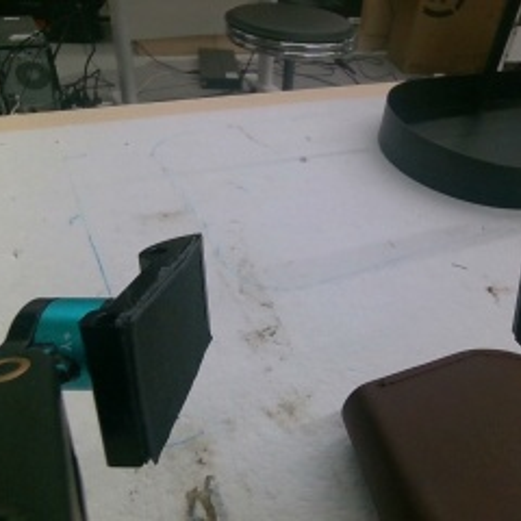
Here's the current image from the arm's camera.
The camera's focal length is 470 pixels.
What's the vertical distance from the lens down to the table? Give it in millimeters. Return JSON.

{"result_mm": 154}

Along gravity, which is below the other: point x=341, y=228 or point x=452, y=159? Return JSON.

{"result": "point x=341, y=228"}

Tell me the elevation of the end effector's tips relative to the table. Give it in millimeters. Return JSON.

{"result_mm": 78}

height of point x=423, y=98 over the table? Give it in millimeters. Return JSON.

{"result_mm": 18}

